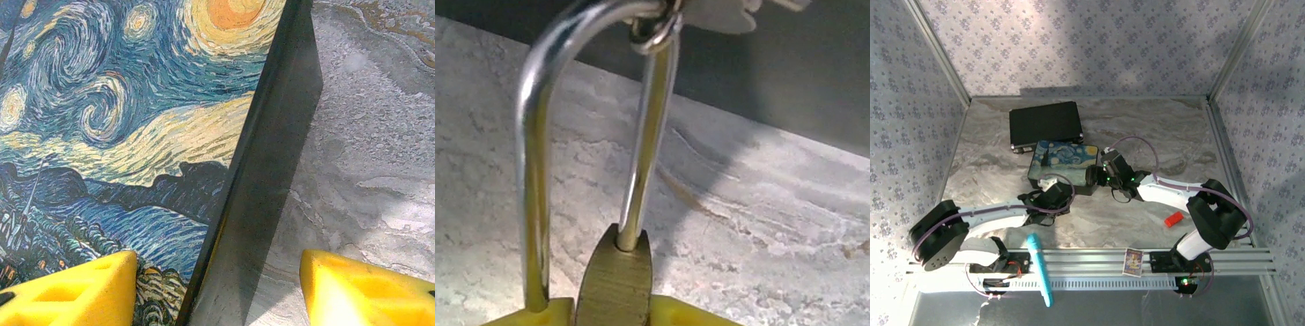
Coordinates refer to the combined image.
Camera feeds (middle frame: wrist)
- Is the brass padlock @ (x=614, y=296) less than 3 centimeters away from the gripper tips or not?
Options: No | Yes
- Yes
